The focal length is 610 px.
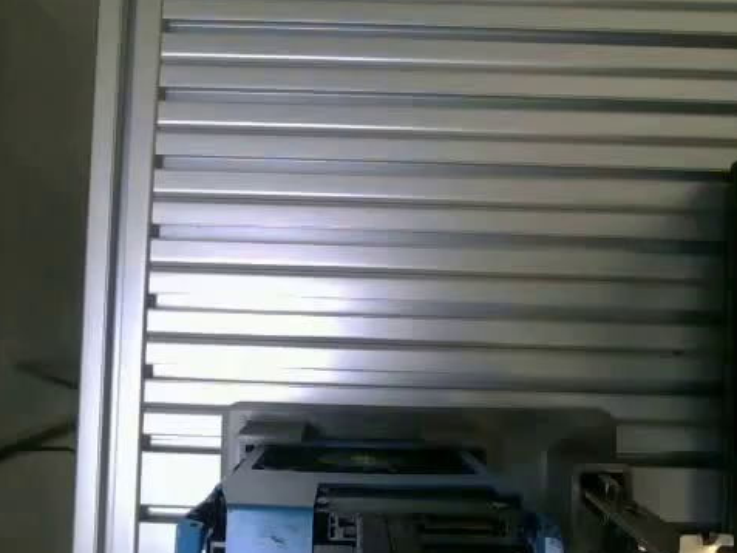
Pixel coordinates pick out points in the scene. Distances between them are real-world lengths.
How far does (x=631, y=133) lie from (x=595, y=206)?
0.156 ft

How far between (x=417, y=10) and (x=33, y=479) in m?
1.198

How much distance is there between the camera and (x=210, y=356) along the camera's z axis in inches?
13.50

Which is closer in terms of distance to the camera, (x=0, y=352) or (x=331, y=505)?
(x=331, y=505)

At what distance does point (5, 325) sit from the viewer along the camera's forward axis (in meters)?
1.169

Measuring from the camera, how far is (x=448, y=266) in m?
0.352

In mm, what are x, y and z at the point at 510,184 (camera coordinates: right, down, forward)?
(82, -53, 357)

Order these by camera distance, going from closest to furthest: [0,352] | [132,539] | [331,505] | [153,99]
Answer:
[331,505] < [132,539] < [153,99] < [0,352]

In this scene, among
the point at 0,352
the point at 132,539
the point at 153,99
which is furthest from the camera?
the point at 0,352

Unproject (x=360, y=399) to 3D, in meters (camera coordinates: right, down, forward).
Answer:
(-0.005, 0.070, 0.343)

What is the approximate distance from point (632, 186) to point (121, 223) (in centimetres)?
29.9

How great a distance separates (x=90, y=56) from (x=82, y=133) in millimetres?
161

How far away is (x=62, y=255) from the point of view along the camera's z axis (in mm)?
1182

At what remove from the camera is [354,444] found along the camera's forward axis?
1.034ft

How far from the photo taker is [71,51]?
121.9 centimetres

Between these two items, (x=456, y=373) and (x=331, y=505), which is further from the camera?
(x=456, y=373)

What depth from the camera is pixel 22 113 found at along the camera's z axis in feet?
3.950

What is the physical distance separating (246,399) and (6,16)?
1262 mm

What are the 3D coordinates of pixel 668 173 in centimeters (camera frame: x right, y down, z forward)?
(17.3, -5.9, 36.1)

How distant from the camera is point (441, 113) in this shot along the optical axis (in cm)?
35.8

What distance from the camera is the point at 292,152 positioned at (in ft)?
1.160

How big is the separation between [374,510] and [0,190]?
1269 mm

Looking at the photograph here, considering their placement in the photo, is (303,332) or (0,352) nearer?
(303,332)
